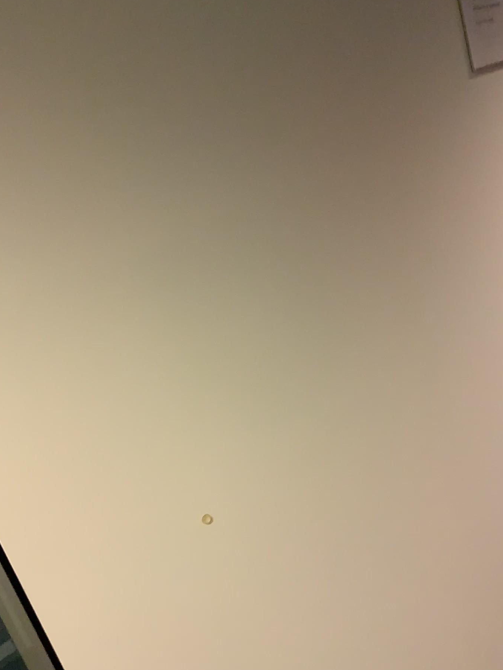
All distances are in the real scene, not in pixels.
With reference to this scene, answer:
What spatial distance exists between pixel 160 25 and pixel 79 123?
0.54 ft

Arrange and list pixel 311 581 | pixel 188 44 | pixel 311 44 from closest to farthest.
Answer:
pixel 188 44
pixel 311 44
pixel 311 581

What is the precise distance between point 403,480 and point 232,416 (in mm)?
377

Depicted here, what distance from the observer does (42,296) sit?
646 mm

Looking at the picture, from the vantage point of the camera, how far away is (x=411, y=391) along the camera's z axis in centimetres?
101

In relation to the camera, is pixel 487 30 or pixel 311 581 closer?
pixel 311 581

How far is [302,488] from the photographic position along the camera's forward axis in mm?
881

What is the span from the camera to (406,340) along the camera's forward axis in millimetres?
999

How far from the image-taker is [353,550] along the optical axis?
0.95 m

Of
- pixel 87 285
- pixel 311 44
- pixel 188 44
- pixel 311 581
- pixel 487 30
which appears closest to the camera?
pixel 87 285

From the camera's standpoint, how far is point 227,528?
0.81 m

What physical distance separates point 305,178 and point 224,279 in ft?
0.66

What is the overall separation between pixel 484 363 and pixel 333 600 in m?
0.52

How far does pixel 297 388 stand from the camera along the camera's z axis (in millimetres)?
864

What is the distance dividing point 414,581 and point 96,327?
28.9 inches

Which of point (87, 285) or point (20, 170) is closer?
point (20, 170)

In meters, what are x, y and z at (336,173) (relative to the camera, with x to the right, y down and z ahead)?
(0.13, -0.24, 0.89)

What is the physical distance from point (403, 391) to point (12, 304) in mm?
643

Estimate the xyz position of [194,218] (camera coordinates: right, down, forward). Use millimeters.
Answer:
(-73, -148, 748)

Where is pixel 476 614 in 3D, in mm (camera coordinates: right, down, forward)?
(437, 544, 1168)

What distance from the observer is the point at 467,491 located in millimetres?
1127

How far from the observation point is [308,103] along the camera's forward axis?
85 cm

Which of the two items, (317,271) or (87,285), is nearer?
(87,285)
